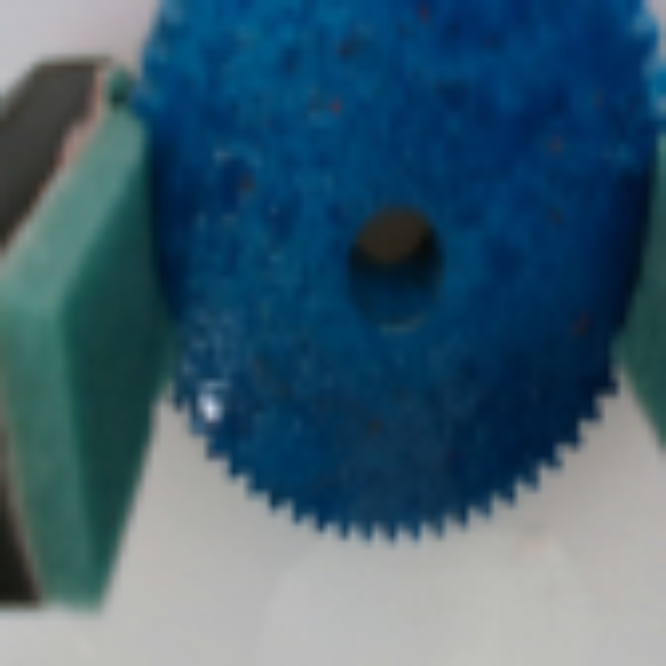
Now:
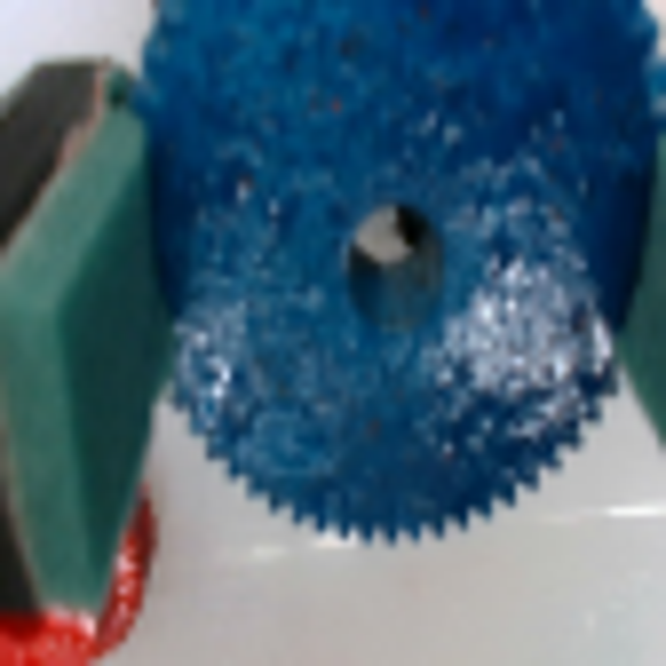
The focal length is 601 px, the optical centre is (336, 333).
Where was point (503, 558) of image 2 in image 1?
out of view
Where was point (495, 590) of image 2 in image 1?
out of view
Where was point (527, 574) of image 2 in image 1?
out of view
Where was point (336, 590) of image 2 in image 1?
out of view
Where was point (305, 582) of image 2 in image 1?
out of view
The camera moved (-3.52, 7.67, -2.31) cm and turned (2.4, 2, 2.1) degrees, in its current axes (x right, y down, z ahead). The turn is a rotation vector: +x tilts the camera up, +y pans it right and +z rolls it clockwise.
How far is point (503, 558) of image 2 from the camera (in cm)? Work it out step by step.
In image 1: out of view, so can't triangulate
Estimated depth ≈ 33.0 cm
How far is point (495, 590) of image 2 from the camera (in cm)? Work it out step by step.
In image 1: out of view, so can't triangulate
Estimated depth ≈ 33.2 cm
